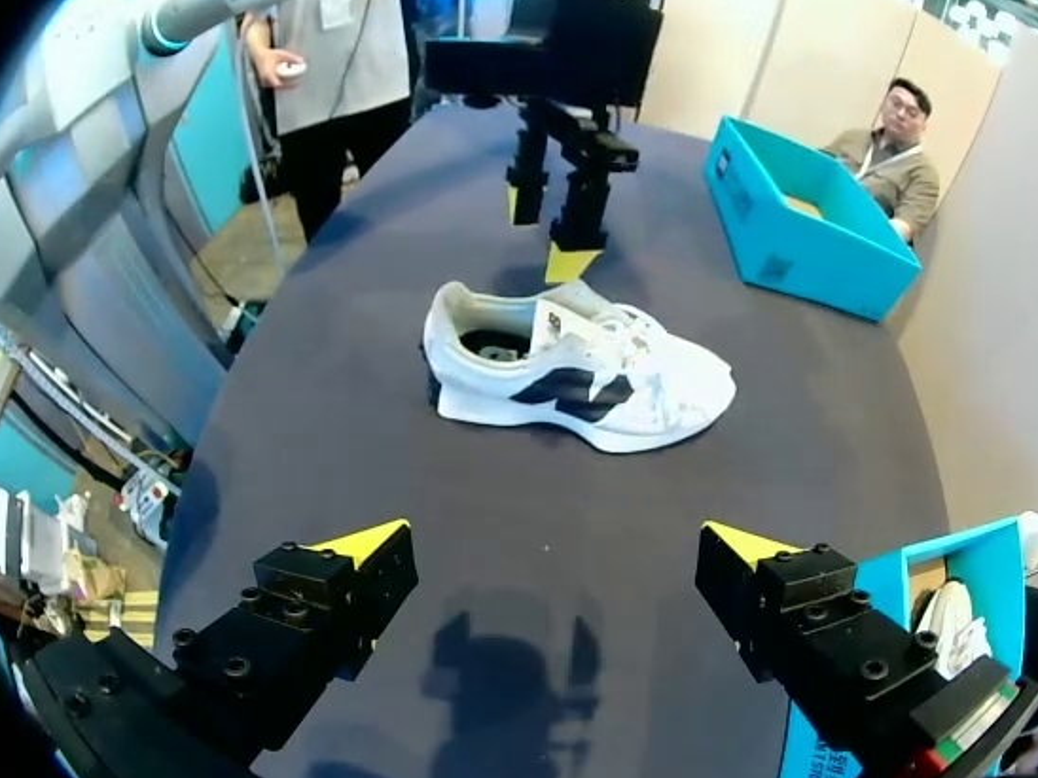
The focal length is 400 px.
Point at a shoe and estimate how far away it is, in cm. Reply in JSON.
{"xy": [580, 370], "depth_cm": 30.8}
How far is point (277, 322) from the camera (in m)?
0.407
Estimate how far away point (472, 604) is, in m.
0.280
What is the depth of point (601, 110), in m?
0.169
